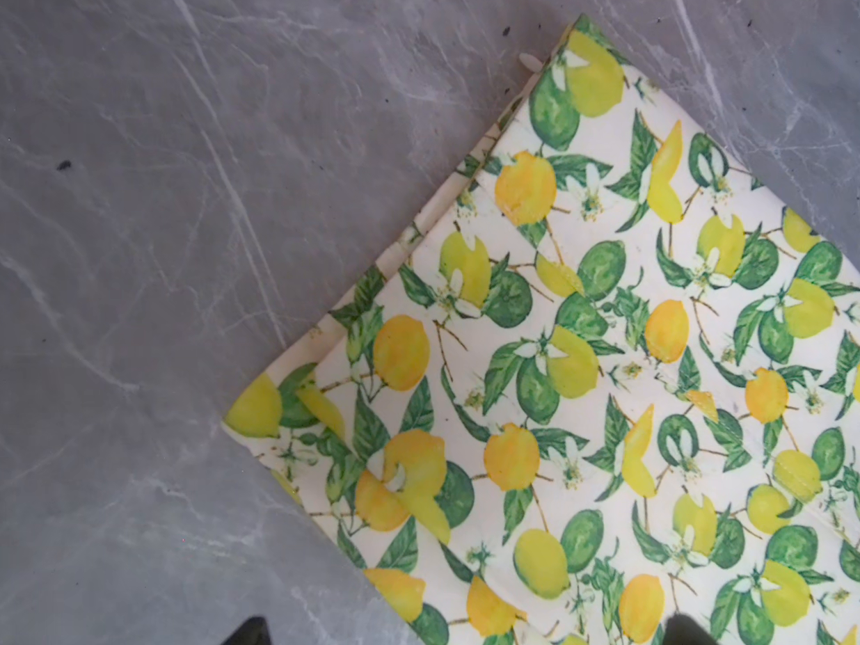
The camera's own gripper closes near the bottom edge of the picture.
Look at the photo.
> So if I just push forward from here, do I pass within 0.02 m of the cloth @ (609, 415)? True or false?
false
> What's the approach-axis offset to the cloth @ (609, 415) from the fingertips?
around 9.2 cm
